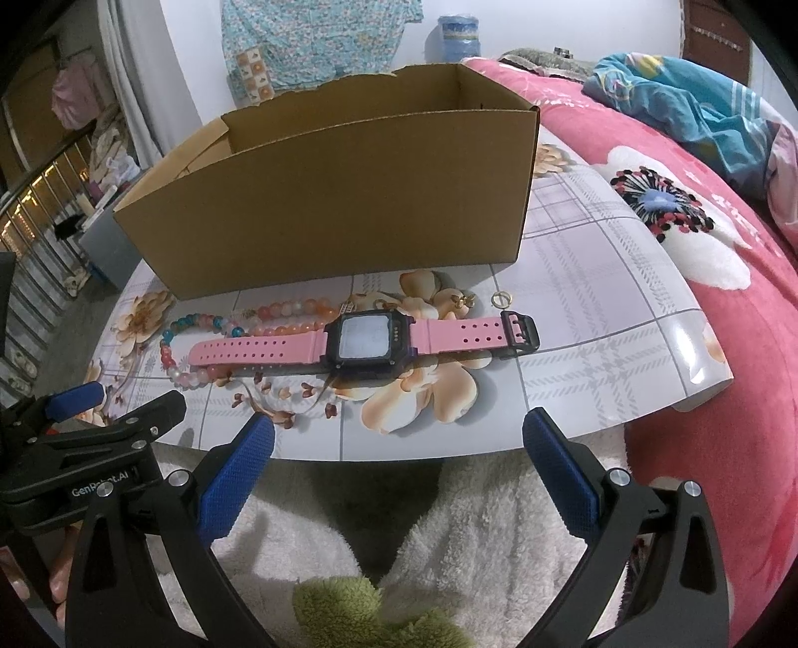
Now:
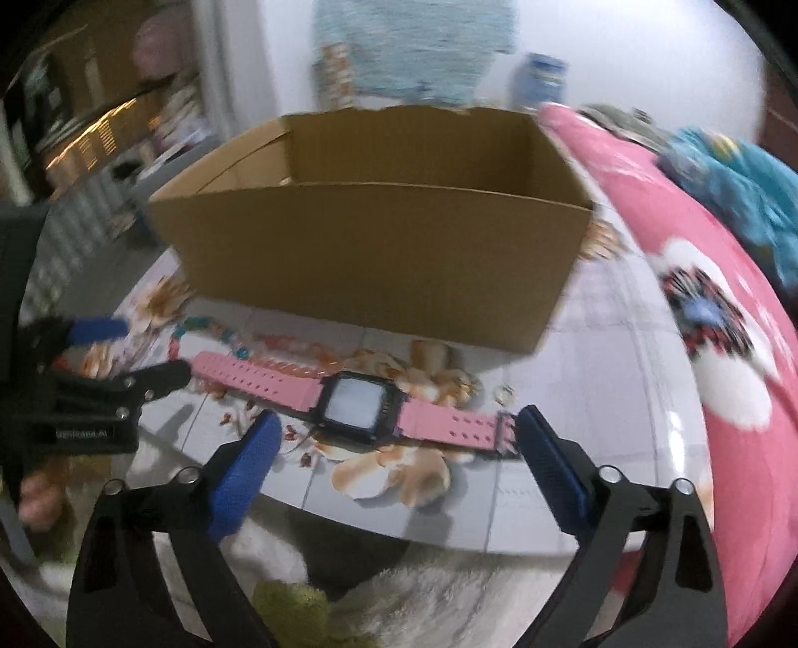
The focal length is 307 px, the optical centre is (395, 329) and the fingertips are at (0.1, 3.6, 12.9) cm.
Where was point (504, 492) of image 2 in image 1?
[531, 384]
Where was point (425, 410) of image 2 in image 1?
[433, 326]
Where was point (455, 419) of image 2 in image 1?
[463, 327]
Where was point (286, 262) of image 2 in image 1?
[263, 231]
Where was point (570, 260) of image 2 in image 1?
[529, 160]
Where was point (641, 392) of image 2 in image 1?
[624, 272]
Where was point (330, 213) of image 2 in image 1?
[300, 167]
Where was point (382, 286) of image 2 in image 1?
[361, 227]
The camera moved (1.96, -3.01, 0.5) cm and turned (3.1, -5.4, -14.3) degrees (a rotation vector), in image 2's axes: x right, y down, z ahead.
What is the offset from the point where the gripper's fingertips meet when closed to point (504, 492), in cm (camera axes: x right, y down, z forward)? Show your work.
Same point in image 1: (531, 384)
Lens distortion: too large to triangulate
Estimated depth ≈ 14.1 cm
Right of the camera ≈ 5.9 cm
Down from the camera ≈ 8.8 cm
From the fingertips = (right, down, depth) - fingertips = (5.9, 8.8, 14.1) - (0.1, 3.6, 12.9) = (5.8, 5.2, 1.2) cm
Would the fingertips close on that exact spot? no
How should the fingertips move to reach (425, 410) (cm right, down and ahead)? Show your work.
Same point in image 1: (433, 326)
Lens distortion: small
Without the rotation = (433, 326) rotated by (-3.1, 5.4, 14.3) degrees = (460, 356)
Parallax in y = 356 - 410 = -54 px
Pixels from centre = 356 - 329 = 27 px
Depth = (focal length × move down - pixels from centre × move ahead) / parallax = (307 × (-3.01) - 27 × 0.5) / (-54) = (-924.07 - 13.5) / (-54) = -937.57 / (-54) = 17.4 cm
Right of the camera = (x - centre x) × depth / focal length = (425 - 395) × 17.4 / 307 = 1.7 cm
Down from the camera = (y - centre y) × depth / focal length = (410 - 329) × 17.4 / 307 = 4.6 cm
From the fingertips = (right, down, depth) - fingertips = (1.7, 4.6, 17.4) - (0.1, 3.6, 12.9) = (1.6, 1.0, 4.5) cm
Would the fingertips close on that exact spot? no
